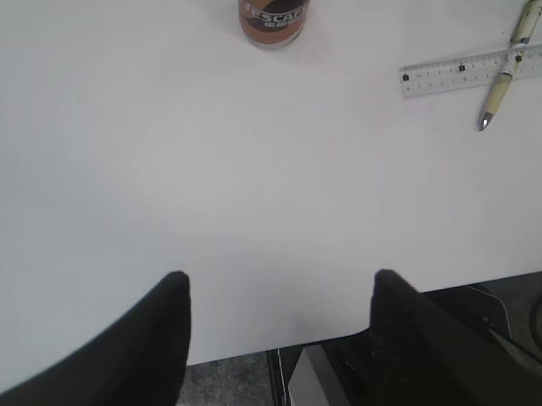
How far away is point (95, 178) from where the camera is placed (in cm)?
37.6

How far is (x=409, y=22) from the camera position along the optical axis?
1.283ft

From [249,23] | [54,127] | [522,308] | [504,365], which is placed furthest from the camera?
[522,308]

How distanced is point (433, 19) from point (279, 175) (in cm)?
20.1

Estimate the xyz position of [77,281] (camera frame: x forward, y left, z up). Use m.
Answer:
(0.373, 0.164, -0.066)

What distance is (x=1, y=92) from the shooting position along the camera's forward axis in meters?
0.375

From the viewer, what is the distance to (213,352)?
37.6cm

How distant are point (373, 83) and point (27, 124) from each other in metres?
0.306

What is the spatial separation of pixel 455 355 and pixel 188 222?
1.041 feet

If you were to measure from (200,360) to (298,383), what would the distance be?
68.2 centimetres

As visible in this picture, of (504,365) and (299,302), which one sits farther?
(299,302)

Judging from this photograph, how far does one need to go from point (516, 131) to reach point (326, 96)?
17.5 centimetres

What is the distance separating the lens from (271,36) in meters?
0.354

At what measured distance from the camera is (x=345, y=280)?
0.382m

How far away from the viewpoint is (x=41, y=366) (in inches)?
14.60

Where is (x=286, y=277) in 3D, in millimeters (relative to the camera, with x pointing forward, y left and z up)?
(380, -14, -65)

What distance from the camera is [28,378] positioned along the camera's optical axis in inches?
14.58

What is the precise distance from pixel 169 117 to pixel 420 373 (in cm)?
33.4

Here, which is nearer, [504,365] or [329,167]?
[504,365]

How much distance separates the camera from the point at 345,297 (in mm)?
381

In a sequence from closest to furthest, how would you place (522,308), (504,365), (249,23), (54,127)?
(504,365) → (249,23) → (54,127) → (522,308)

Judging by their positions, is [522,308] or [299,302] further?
[522,308]

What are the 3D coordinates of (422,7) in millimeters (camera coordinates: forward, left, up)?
(392, -139, 179)
